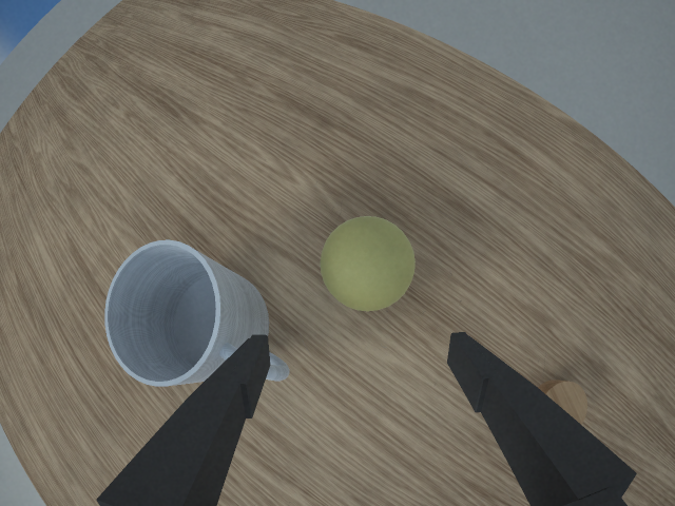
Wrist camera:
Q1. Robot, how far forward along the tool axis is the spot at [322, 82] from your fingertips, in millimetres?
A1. 233 millimetres.

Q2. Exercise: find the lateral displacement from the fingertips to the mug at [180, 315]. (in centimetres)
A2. 14.7 centimetres to the left, roughly.

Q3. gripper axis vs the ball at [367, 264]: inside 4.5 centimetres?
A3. yep

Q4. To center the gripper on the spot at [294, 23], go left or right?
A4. Pretty sure it's left.

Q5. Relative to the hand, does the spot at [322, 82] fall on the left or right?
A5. Left, as far as I can tell.

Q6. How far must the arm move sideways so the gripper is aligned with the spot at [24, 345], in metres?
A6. Approximately 0.406 metres to the left.

